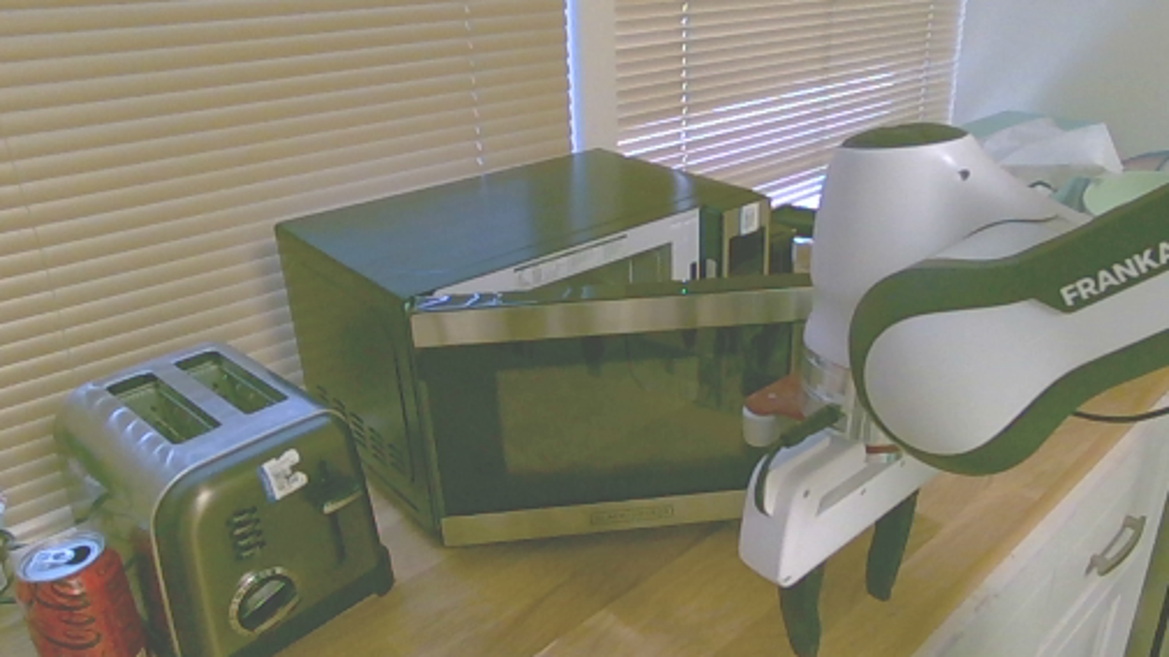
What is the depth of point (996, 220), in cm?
46.8
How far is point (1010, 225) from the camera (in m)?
0.461
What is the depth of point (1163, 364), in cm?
34.7
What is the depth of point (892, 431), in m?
0.415
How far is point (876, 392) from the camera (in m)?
0.412
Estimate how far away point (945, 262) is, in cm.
40.5
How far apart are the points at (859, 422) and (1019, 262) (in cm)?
18.2
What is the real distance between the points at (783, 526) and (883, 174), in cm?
20.1
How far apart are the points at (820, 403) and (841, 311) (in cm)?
6.1
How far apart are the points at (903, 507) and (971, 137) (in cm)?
26.7
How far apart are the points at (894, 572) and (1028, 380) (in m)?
0.322
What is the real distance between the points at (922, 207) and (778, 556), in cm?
21.0
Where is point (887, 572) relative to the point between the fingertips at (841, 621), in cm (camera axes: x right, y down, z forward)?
3.5, -3.1, 1.0
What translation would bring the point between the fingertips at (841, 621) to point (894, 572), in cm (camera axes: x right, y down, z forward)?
4.0, -3.1, 0.9
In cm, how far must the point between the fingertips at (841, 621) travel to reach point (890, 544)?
6.3
